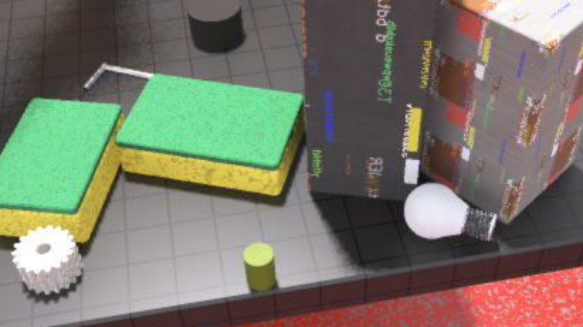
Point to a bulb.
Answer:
[444, 214]

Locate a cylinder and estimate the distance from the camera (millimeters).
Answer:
(260, 266), 442 millimeters

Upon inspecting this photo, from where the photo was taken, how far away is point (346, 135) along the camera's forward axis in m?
0.473

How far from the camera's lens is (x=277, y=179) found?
0.500 meters

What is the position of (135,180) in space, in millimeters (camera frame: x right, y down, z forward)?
(-102, 12, 527)

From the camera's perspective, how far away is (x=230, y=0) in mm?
626

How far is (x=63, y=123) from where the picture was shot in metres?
0.521

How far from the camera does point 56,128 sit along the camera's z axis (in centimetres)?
51.8

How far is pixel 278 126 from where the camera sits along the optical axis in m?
0.516

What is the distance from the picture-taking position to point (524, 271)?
48.7 cm

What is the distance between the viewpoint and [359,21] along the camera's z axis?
0.417m
